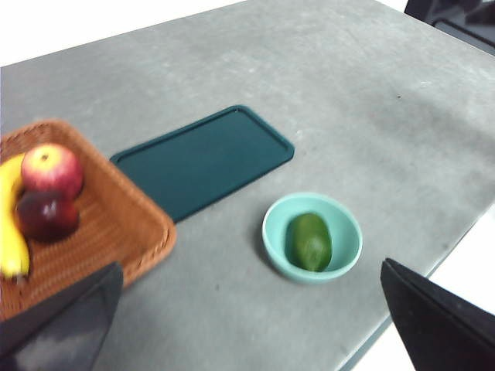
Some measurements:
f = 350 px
Question: Is a rightward sweep from the image centre the one that risks meeting the teal bowl near (x=343, y=224)?
Answer: Yes

Question: If the teal bowl near (x=343, y=224) were pushed sideways toward the image's middle, would it go left or right?
Answer: Left

